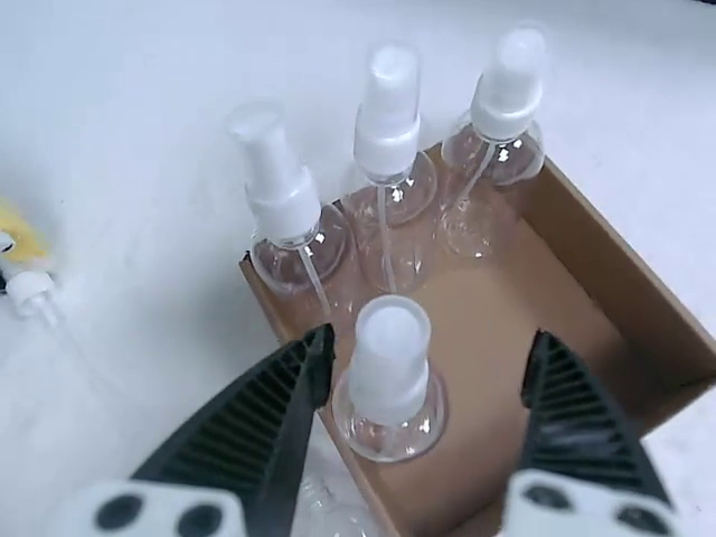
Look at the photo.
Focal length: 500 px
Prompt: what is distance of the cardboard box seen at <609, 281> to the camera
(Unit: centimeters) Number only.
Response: 25.7

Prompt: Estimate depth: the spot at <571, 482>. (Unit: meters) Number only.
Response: 0.077

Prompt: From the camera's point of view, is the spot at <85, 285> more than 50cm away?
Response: No.

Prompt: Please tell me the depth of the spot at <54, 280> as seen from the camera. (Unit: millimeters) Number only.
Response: 296

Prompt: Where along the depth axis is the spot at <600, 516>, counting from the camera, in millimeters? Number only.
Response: 72

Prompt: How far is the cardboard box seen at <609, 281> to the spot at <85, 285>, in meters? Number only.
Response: 0.289

